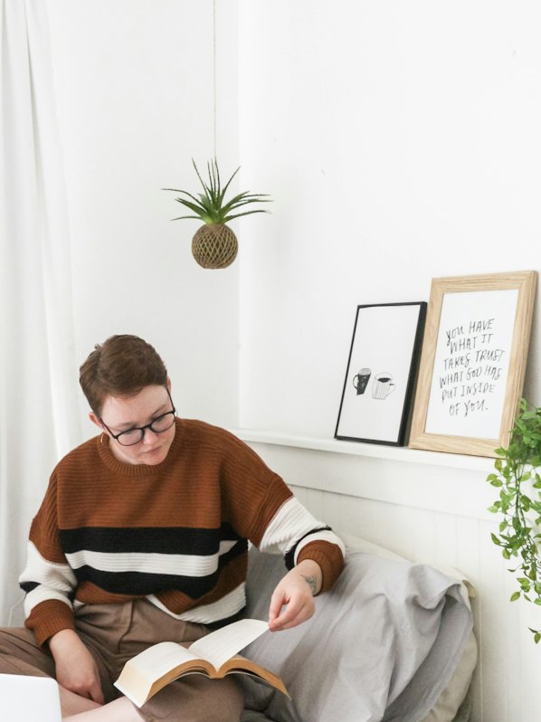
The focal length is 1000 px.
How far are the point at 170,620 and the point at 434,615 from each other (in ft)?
1.75

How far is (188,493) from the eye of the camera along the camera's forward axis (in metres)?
2.04

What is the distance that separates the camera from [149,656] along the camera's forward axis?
182cm

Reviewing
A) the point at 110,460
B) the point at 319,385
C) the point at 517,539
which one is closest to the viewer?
the point at 517,539

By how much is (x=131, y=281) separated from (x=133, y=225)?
152 mm

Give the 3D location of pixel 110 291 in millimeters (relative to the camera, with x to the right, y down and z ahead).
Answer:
(-427, -185, 2647)

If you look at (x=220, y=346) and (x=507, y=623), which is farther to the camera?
(x=220, y=346)

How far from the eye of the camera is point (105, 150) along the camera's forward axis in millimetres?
2640

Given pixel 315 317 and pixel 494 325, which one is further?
pixel 315 317

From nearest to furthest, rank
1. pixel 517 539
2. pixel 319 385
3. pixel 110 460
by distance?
pixel 517 539 → pixel 110 460 → pixel 319 385

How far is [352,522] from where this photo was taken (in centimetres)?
227

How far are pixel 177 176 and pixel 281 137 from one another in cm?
31

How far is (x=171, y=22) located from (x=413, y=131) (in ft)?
2.89

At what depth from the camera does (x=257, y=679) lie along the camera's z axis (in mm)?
1958

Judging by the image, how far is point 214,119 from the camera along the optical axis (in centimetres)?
282

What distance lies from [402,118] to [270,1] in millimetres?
706

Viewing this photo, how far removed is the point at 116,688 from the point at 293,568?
43 cm

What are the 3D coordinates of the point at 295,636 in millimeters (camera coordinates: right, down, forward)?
(47, 535, 1961)

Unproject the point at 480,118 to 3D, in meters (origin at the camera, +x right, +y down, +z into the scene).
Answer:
(0.43, -0.50, 2.09)

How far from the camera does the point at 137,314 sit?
269 cm

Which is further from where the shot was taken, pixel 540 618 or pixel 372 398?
pixel 372 398

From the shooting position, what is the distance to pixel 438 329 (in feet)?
7.01

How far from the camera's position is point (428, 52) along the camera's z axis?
2225 mm
